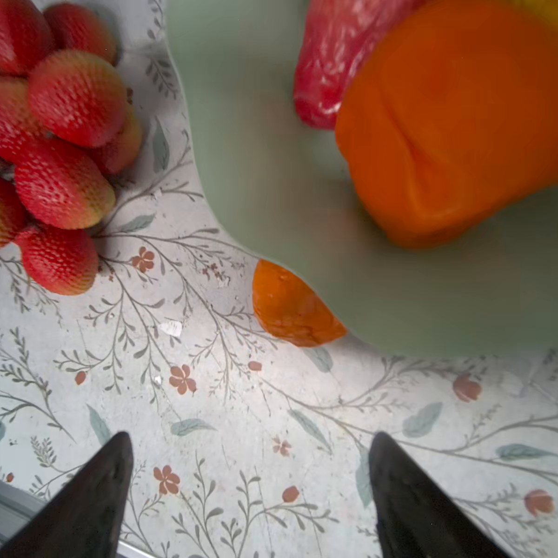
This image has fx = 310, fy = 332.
Question: Would the gripper have to move left or right to meet the partly hidden orange at <288, 309>?
Answer: right

Question: How far to go forward till I'm level with the partly hidden orange at <288, 309>?
Answer: roughly 5.1 centimetres

Question: In this camera frame, is the partly hidden orange at <288, 309> above or below where the gripper is pointing, i.e. should it move up or down?
Answer: up

